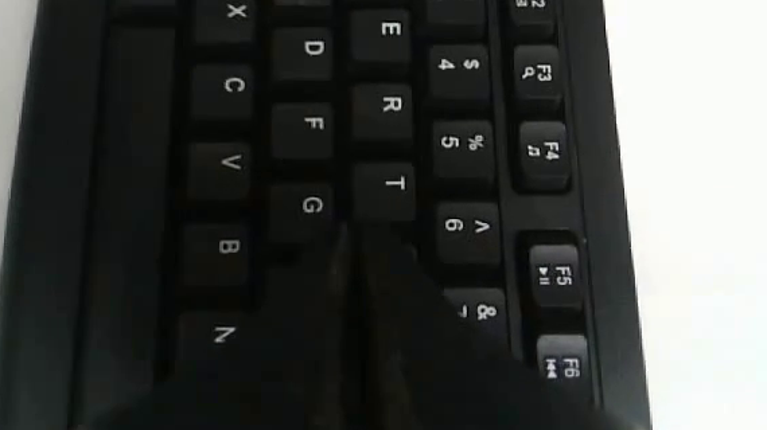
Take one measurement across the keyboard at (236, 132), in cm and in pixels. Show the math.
Real size ≈ 14.3 cm
Endpoints: (18, 147), (612, 108)
Apparent size = sqrt((612 - 18)^2 + (147 - 108)^2) = 595 px
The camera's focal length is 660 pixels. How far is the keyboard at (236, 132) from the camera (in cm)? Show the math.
Distance from the camera = focal length * real size / apparent size = 660 * 14.3 / 595 = 15.9 cm
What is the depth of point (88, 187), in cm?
15.4
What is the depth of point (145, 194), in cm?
15.2
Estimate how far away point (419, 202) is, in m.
0.154
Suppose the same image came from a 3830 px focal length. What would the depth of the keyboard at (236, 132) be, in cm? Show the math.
Distance from the camera = focal length * real size / apparent size = 3830 * 14.3 / 595 = 92.0 cm
